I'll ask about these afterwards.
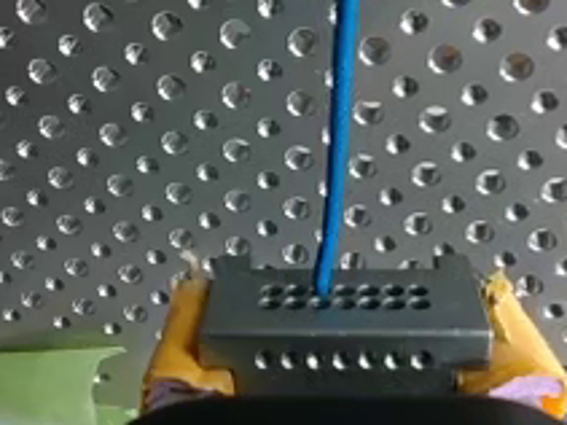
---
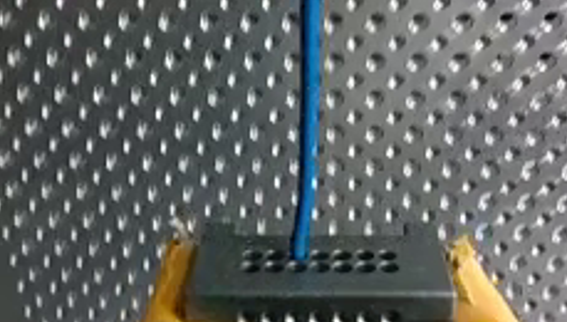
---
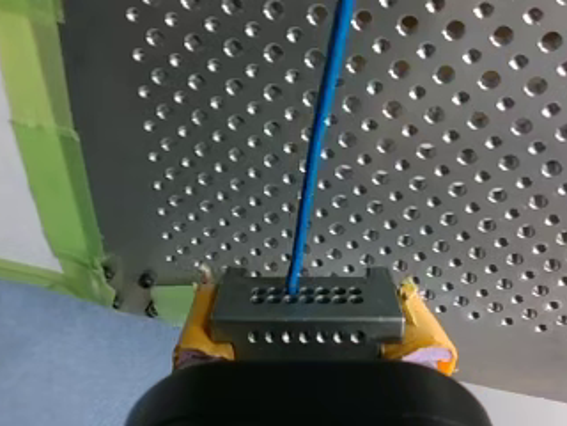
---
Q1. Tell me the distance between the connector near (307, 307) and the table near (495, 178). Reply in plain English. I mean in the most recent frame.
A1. The connector near (307, 307) and the table near (495, 178) sit about 0.190 m from each other.

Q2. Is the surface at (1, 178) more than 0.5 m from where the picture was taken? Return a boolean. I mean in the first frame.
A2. False

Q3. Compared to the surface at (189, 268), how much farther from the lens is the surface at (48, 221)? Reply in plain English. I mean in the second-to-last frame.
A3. From the camera, the surface at (48, 221) is more distant than the surface at (189, 268) by 0.307 m.

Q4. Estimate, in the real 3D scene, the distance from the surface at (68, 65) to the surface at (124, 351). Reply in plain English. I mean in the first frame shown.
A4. The surface at (68, 65) and the surface at (124, 351) sit about 0.126 m from each other.

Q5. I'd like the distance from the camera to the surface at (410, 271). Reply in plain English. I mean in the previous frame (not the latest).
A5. The distance between the lens and the surface at (410, 271) is 0.117 m.

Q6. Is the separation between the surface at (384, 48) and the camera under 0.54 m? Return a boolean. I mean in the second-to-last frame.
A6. True

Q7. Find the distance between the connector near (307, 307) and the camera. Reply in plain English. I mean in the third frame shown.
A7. The camera sees the connector near (307, 307) at a depth of 0.114 m.

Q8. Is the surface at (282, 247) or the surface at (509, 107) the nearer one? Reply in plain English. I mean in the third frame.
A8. Measured from the camera, the closer of the surface at (282, 247) and the surface at (509, 107) is the surface at (509, 107).

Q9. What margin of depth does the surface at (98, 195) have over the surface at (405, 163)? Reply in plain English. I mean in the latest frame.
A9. Relative to the surface at (405, 163), the surface at (98, 195) is further back by 0.063 m.

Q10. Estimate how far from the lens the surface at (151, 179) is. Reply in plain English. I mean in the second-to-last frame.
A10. The camera depth at the surface at (151, 179) is 0.409 m.

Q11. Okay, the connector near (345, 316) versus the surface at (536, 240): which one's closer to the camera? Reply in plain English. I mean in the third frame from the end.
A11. When the connector near (345, 316) and the surface at (536, 240) are compared by distance to the camera, the closer is the connector near (345, 316).

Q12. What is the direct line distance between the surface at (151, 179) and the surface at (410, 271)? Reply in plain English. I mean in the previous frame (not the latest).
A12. The 3D distance between the surface at (151, 179) and the surface at (410, 271) comes to 0.306 m.

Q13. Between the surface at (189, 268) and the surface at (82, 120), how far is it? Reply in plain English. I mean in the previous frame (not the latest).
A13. Measured point to point, the surface at (82, 120) and the surface at (189, 268) are 0.288 m apart.

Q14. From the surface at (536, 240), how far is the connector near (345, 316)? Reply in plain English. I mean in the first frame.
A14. A string stretched from the surface at (536, 240) to the connector near (345, 316) would measure 0.165 m.

